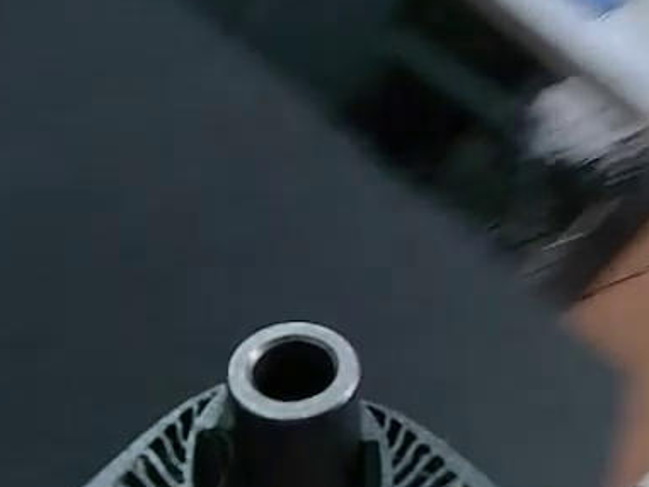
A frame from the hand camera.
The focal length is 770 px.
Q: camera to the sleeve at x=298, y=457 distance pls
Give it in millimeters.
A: 113 mm
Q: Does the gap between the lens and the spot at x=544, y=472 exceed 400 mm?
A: no
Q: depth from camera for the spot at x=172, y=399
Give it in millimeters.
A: 248 mm
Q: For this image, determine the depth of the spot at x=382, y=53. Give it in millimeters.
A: 1101 mm
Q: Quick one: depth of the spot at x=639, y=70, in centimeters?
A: 120.3 cm
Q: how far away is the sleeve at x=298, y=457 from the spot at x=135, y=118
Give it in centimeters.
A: 26.6 cm
